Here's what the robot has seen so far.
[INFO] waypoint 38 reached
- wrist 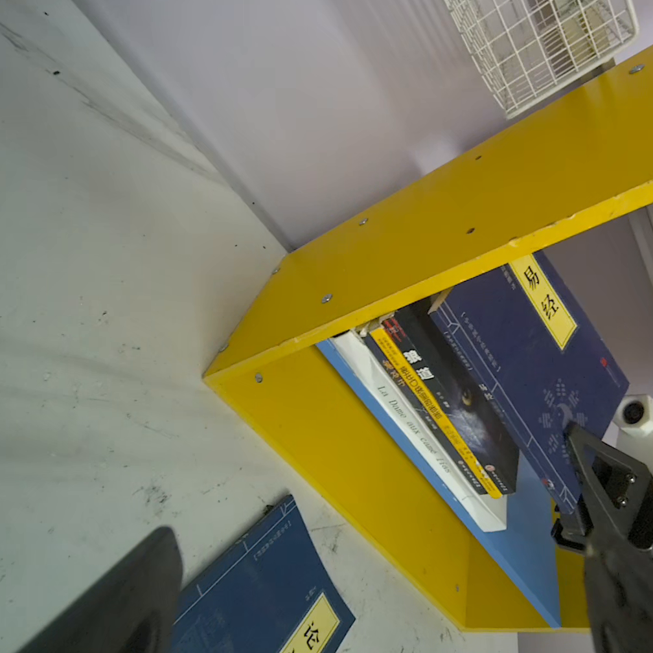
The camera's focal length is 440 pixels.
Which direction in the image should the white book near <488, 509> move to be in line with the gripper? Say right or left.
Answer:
left
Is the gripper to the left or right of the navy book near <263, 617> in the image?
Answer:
right
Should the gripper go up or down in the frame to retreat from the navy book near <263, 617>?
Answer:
up
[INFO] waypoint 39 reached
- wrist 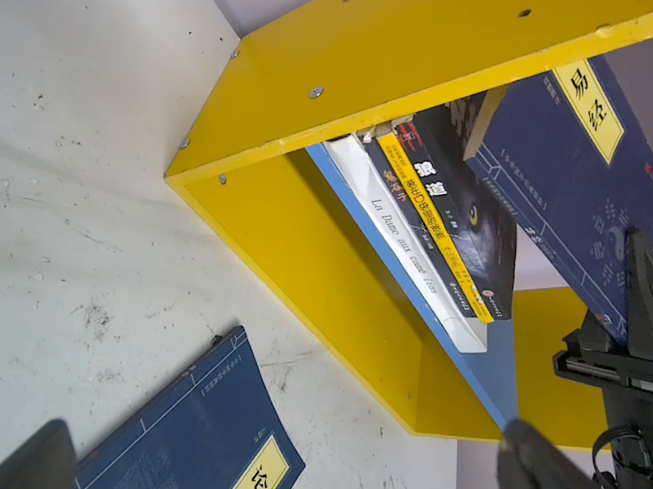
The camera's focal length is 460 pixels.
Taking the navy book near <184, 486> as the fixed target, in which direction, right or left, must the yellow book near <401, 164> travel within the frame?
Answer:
left
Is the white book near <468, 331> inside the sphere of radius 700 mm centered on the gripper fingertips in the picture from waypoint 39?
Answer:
Yes.
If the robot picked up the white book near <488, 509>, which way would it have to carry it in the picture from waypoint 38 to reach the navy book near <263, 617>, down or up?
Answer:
down
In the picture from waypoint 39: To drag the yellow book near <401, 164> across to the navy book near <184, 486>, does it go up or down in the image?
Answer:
down
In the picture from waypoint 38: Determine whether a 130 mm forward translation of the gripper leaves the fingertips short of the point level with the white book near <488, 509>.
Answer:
Yes.
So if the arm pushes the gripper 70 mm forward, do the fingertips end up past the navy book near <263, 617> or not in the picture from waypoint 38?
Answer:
No.
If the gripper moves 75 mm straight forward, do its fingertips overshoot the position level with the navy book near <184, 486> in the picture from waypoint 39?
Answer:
No.
